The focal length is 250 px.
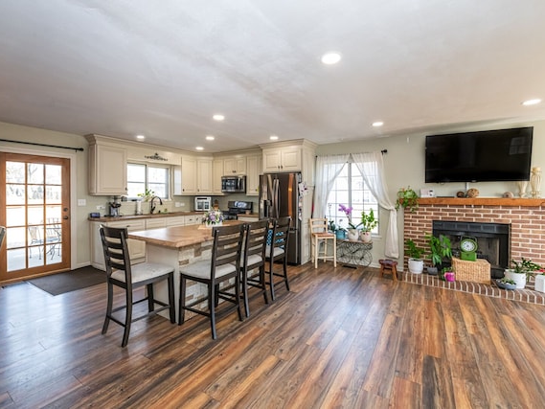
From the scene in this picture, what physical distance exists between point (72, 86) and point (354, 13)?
262 centimetres

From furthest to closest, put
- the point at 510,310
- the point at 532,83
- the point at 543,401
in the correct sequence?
the point at 510,310 → the point at 532,83 → the point at 543,401

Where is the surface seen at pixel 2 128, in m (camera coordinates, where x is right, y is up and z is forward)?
(-3.95, 1.11, 3.87)

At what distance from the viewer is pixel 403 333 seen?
7.91ft

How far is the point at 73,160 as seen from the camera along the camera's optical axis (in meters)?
4.58

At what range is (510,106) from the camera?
9.48ft

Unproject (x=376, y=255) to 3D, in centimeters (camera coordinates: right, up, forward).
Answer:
(196, -95, 468)

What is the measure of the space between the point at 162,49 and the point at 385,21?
151 cm

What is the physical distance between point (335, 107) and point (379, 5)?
1632mm

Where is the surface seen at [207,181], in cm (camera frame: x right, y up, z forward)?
(-160, 57, 635)

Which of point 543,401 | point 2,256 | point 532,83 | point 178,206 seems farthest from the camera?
point 178,206

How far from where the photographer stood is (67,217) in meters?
4.57

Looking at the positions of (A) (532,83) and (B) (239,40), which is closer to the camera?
(B) (239,40)

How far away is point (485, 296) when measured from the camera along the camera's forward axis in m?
3.30

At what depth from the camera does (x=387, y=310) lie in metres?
2.91

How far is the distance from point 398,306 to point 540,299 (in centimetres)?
181

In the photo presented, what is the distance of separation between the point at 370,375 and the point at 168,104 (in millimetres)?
3299

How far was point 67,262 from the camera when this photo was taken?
4.57 meters

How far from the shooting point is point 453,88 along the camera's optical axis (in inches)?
95.5

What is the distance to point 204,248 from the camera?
3.01 metres

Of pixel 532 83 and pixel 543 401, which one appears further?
pixel 532 83

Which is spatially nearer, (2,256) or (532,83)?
(532,83)

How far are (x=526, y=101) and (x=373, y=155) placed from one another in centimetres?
214
